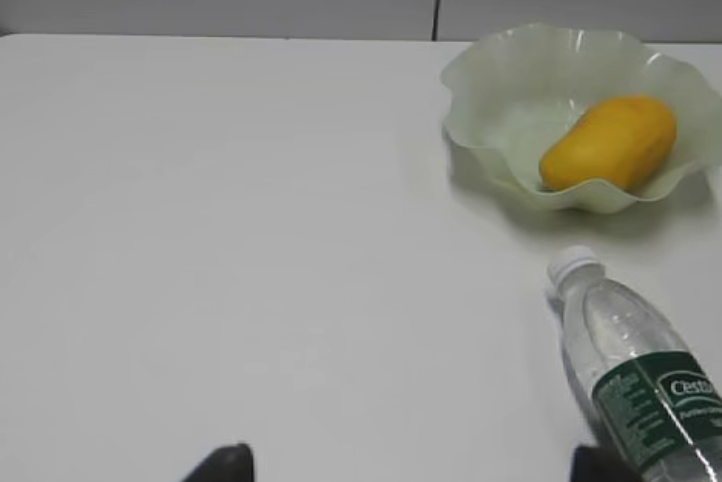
If your eyes travel up the frame, which of the bottle near (671,425) or the yellow mango is the final one they meet? -> the yellow mango
Splitting the image down the middle and listing items per half, on which half's list, right or left, does the yellow mango not appear? -> left
If the yellow mango were knocked straight sideways toward the closer of the photo's left and right edges, which edge would it head for, left or right? -> right
If someone viewed this photo upside down, would the yellow mango look lower than the bottle near (671,425) to them? -> yes
